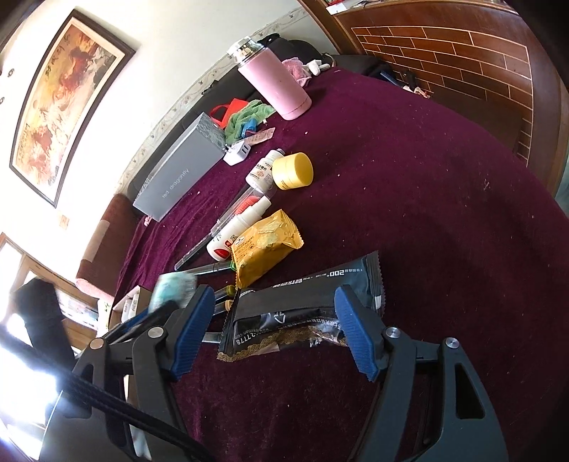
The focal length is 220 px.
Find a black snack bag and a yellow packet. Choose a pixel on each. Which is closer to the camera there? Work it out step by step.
Black snack bag: pixel (295, 311), depth ≈ 13.6 cm
Yellow packet: pixel (273, 236), depth ≈ 20.1 cm
Comparison: 13.6 < 20.1
Closer: black snack bag
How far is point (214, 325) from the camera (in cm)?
22.6
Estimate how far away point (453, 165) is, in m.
0.13
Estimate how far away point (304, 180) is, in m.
0.23
